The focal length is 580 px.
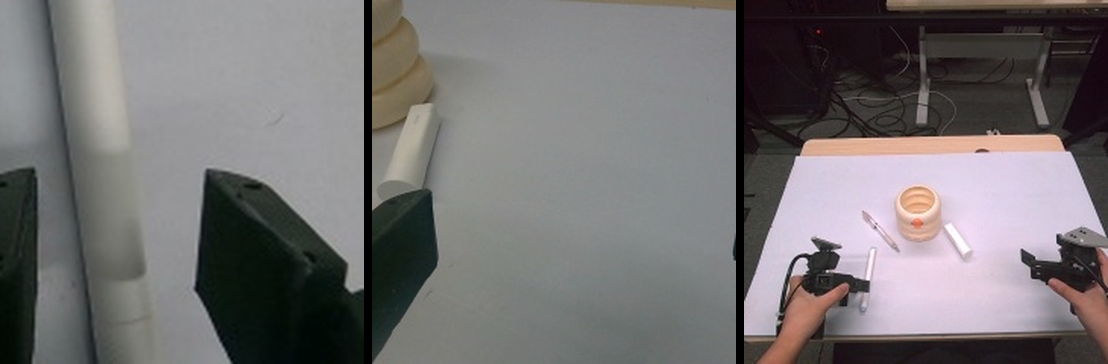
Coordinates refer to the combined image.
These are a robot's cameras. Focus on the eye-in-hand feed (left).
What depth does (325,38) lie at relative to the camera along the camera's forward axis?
16.8cm

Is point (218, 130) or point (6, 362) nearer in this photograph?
point (6, 362)

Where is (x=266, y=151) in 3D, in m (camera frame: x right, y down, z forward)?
(0.020, -0.007, 0.152)

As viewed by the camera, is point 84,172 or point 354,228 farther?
point 354,228

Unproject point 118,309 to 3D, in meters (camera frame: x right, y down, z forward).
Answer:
(-0.013, 0.026, 0.119)

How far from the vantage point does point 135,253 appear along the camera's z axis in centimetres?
12.1

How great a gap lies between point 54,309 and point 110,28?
5.8 cm

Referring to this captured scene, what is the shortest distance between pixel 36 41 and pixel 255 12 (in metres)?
0.062

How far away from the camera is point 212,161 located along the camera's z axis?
0.141 m

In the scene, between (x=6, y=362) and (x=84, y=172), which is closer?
(x=6, y=362)

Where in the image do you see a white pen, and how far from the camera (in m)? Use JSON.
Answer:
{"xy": [102, 161], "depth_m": 0.118}

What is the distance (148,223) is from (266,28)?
0.061 meters

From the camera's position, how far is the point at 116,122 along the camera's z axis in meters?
0.119

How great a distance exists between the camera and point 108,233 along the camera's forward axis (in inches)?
4.67

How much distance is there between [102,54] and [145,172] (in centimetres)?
2.8

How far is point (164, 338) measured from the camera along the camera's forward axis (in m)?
0.131

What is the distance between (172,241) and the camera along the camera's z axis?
133 mm

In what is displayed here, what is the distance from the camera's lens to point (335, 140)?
0.168 metres
